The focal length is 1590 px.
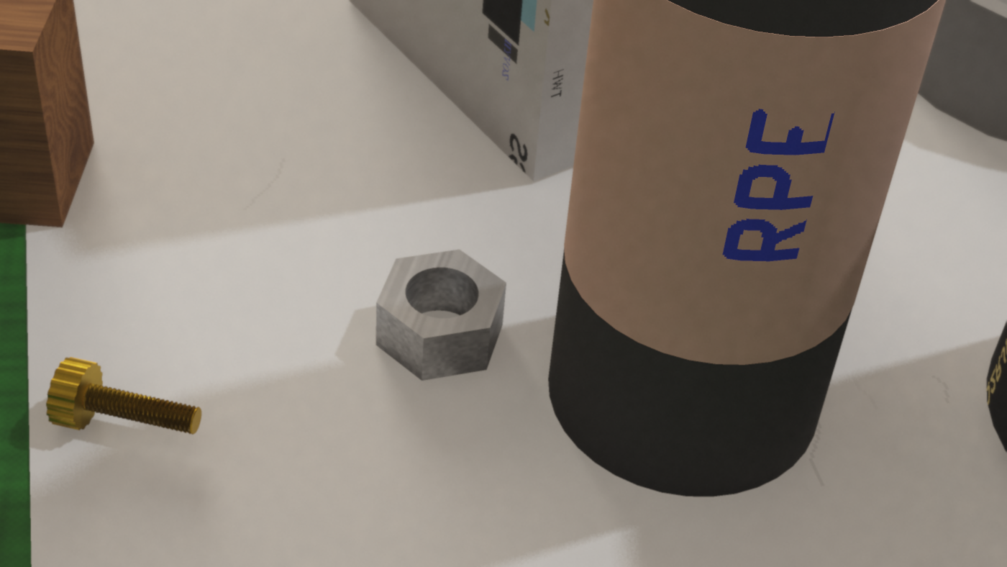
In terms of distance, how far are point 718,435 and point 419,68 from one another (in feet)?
0.518

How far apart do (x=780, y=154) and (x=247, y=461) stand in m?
0.131

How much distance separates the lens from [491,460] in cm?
33.3

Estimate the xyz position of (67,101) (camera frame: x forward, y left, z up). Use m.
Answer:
(0.372, 0.102, 0.043)

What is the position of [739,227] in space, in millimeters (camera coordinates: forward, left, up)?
(278, -41, 10)

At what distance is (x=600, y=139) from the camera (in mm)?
287

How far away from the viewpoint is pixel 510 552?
316 mm

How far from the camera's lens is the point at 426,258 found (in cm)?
35.7

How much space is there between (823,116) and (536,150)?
0.451 feet

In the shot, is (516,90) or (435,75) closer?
(516,90)

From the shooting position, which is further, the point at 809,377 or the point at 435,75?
the point at 435,75

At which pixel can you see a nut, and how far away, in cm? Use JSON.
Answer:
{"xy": [440, 292], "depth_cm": 36.0}

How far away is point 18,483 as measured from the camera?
0.322m

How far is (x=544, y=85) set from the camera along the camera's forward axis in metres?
0.378

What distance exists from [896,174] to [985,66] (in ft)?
0.124

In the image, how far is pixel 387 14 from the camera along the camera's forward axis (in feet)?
1.425

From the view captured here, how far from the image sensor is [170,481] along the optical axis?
0.323 meters

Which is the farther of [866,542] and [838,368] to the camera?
[838,368]
